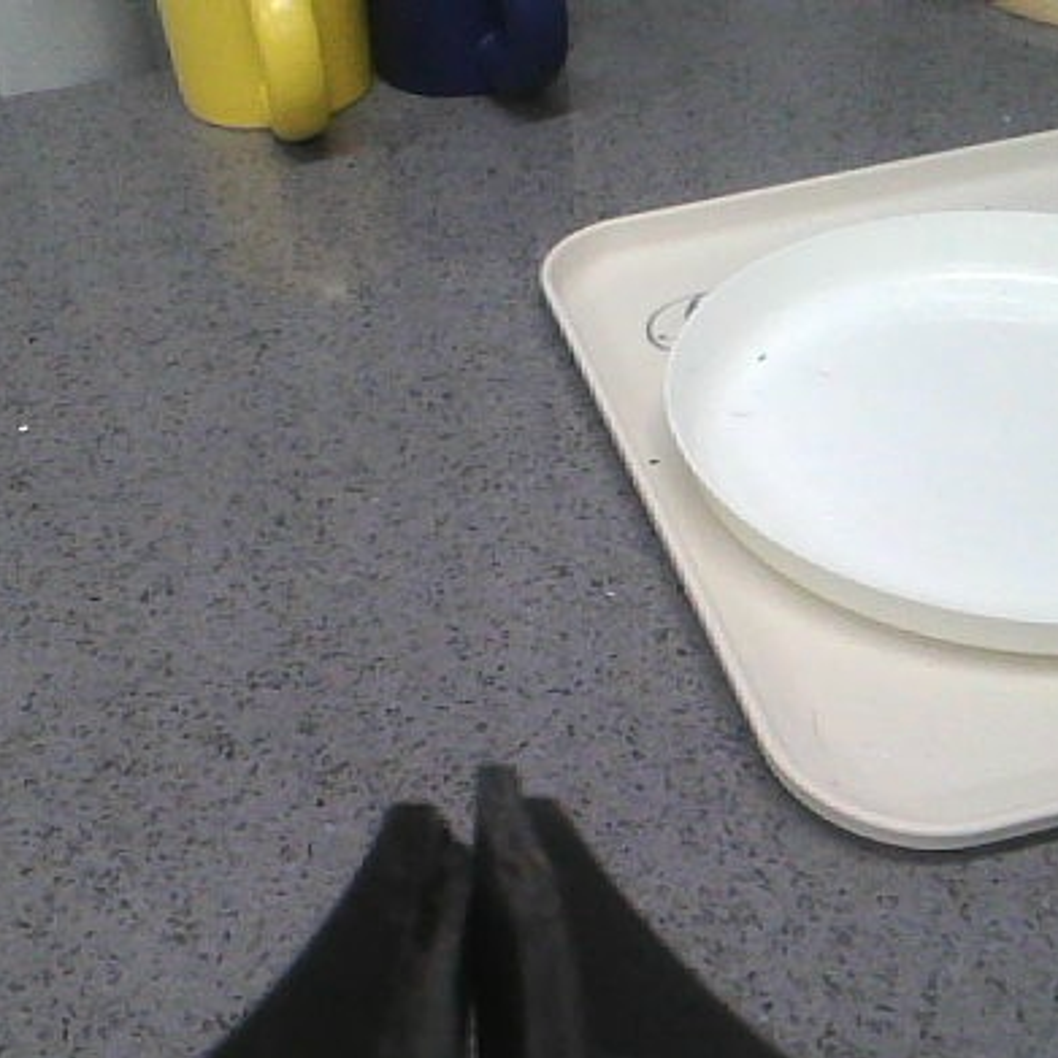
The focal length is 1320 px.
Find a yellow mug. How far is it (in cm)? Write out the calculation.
Pixel: (277, 66)
Endpoints: (177, 70), (372, 70)
Apparent size = 372 - 177 = 195 px
Real size ~ 8.4 cm
Depth = focal length * real size / apparent size = 1320 * 8.4 / 195 = 56.9 cm
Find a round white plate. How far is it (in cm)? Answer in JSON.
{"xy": [1010, 431], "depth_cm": 37.0}
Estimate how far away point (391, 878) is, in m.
0.102
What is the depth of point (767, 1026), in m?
0.253
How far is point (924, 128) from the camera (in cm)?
51.3
